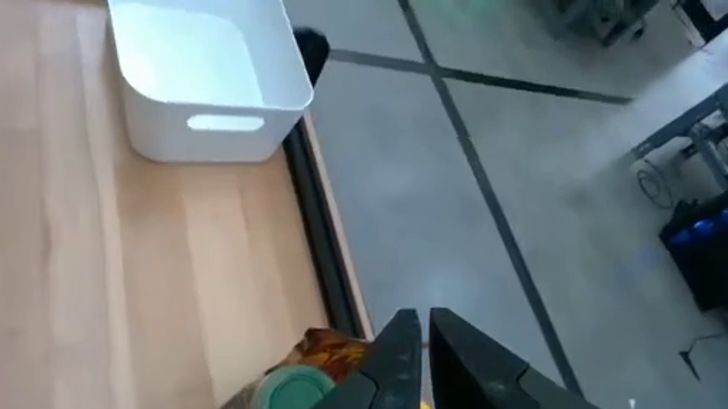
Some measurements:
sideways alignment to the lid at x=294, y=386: Left by 5.0 cm.
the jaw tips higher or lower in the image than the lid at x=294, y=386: Higher.
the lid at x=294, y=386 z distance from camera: 24.0 cm.
